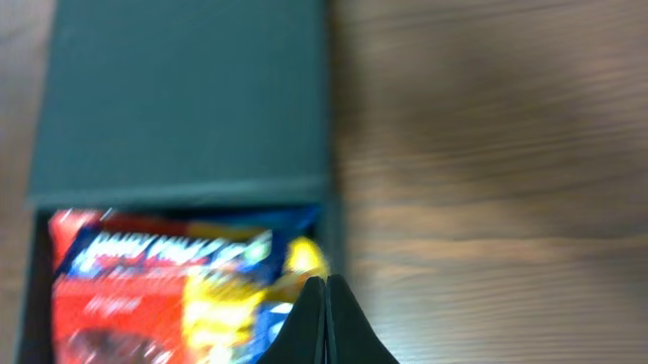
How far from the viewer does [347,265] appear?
249mm

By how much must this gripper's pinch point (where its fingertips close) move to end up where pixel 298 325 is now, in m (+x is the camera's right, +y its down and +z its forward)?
(-0.005, -0.005, -0.027)

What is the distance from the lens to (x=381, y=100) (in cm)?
26.6

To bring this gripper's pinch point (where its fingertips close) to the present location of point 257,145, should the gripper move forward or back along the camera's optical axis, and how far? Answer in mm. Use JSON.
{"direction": "forward", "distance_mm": 95}

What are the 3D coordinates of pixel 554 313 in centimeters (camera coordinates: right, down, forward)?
(15.7, 9.0, 21.8)

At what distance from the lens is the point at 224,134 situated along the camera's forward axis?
195 mm

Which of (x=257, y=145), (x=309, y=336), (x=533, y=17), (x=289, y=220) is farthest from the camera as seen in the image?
(x=533, y=17)

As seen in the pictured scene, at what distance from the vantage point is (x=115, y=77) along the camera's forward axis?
21.7 centimetres

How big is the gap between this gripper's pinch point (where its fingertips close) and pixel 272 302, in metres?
0.10

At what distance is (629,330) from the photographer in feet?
0.69

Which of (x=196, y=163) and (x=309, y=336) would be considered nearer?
(x=309, y=336)

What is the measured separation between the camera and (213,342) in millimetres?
192

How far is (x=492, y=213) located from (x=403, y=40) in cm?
15.5

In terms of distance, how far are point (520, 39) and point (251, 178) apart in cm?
23.4

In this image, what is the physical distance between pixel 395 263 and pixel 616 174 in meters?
0.16

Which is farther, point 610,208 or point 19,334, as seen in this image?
point 610,208

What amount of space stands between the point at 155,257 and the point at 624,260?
0.30m

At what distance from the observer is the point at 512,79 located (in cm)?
25.0

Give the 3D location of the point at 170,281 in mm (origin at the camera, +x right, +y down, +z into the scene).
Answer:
(-92, 62, 200)

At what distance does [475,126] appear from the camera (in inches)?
9.80

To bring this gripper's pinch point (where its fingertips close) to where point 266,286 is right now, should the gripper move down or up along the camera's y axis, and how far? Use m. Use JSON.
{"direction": "down", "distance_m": 0.028}

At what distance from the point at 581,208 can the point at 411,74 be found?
0.16 meters

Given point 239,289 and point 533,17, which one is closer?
point 239,289

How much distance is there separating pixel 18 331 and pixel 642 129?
1.404 ft

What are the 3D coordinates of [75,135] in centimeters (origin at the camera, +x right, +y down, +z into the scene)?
(-16.1, -2.9, 21.4)

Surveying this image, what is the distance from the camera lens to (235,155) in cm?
19.1

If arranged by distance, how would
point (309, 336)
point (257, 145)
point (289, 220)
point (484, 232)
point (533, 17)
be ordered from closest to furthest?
point (309, 336) → point (257, 145) → point (289, 220) → point (484, 232) → point (533, 17)
